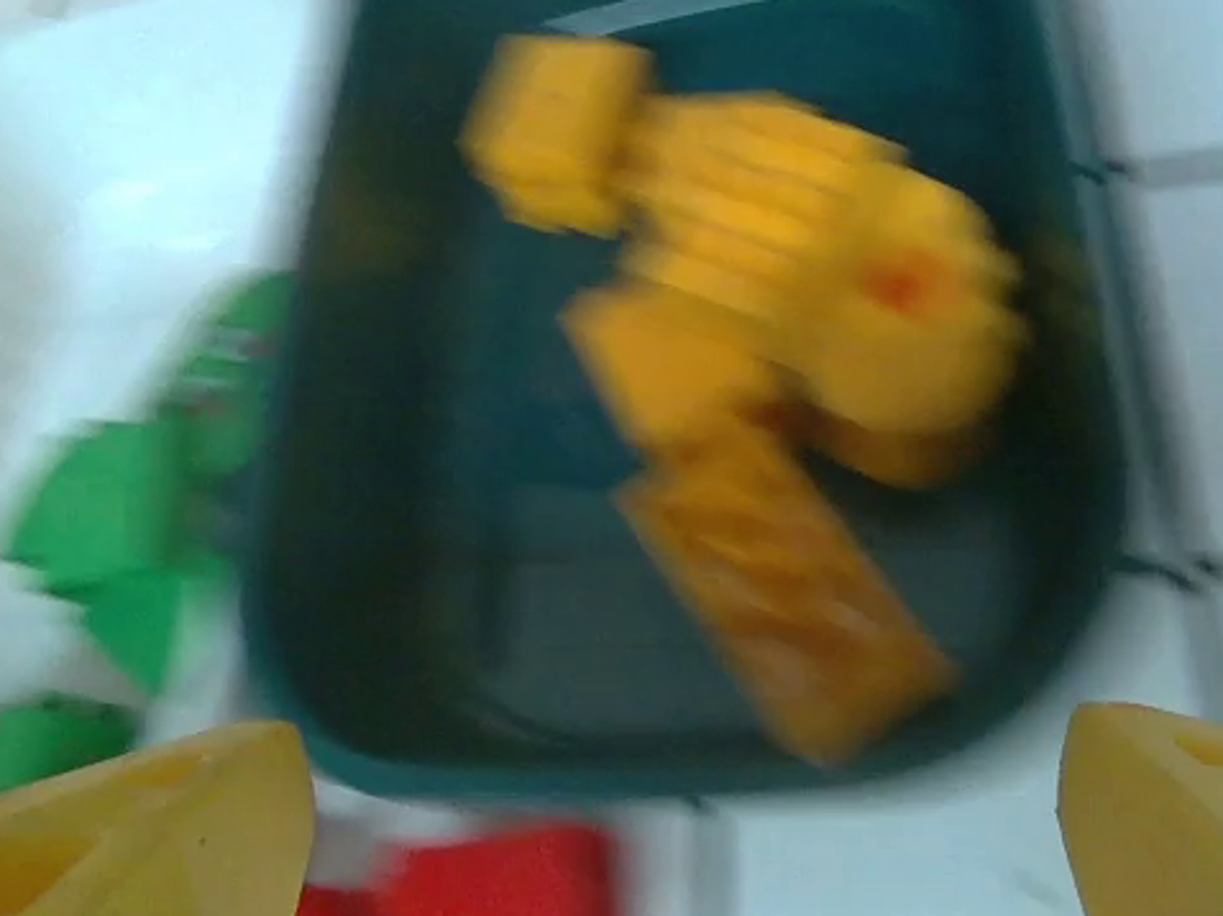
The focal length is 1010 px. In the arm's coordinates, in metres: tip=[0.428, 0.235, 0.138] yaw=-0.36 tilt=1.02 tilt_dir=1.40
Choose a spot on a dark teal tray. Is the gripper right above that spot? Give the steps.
Dark teal tray: at (454, 518)
Where the gripper would land: (865, 880)
Gap right in the picture ≈ -0.089 m
Gap up in the picture ≈ 0.083 m
Picture right, in the arm's axes = (cos(yaw), sin(yaw)) = (cos(-0.36), sin(-0.36)) = (0.936, -0.352)
Picture up, in the arm's axes = (-sin(yaw), cos(yaw)) = (0.352, 0.936)
Move = gap right * picture right + gap up * picture up = -0.089 * (0.936, -0.352) + 0.083 * (0.352, 0.936) = (-0.054, 0.109) m
Goal = tip + move = (0.428, 0.235) + (-0.054, 0.109) = (0.374, 0.344) m
Distance to move = sqrt((-0.054)^2 + 0.109^2) = 0.122 m
Lined up (within 0.02 m)? 0.122 >= 0.02, so no
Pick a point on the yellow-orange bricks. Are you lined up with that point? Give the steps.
Yellow-orange bricks: at (761, 364)
Where the gripper would land: (865, 880)
Gap right in the picture ≈ -0.006 m
Gap up in the picture ≈ 0.096 m
Picture right, in the arm's axes = (cos(yaw), sin(yaw)) = (cos(-0.36), sin(-0.36)) = (0.936, -0.352)
Picture up, in the arm's axes = (-sin(yaw), cos(yaw)) = (0.352, 0.936)
Move = gap right * picture right + gap up * picture up = -0.006 * (0.936, -0.352) + 0.096 * (0.352, 0.936) = (0.028, 0.092) m
Goal = tip + move = (0.428, 0.235) + (0.028, 0.092) = (0.456, 0.327) m
Distance to move = sqrt(0.028^2 + 0.092^2) = 0.096 m
Lined up (within 0.02 m)? 0.096 >= 0.02, so no
